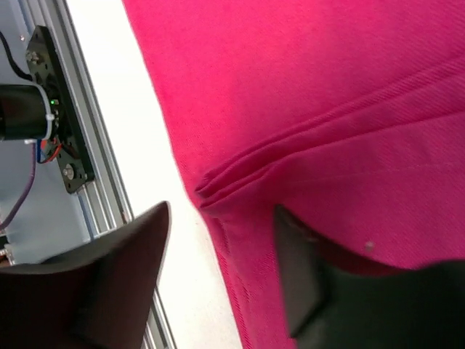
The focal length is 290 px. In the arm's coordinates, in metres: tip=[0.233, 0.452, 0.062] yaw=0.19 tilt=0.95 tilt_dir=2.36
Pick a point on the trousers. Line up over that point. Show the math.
Trousers: pixel (327, 94)
Where the gripper would land: (251, 201)
Error right in the picture ~ 0.043 m
Error up in the picture ~ 0.059 m
Picture right, in the arm's axes = (cos(yaw), sin(yaw)) = (cos(0.19), sin(0.19)) = (0.982, 0.189)
Picture up, in the arm's axes = (-sin(yaw), cos(yaw)) = (-0.189, 0.982)
Move = error right * picture right + error up * picture up = 0.043 * (0.982, 0.189) + 0.059 * (-0.189, 0.982) = (0.031, 0.066) m
Target = tip + move = (0.233, 0.452) + (0.031, 0.066) = (0.264, 0.518) m
Length of the move = sqrt(0.031**2 + 0.066**2) = 0.073 m
Lined up to begin with (within 0.02 m)? 0.073 >= 0.02, so no
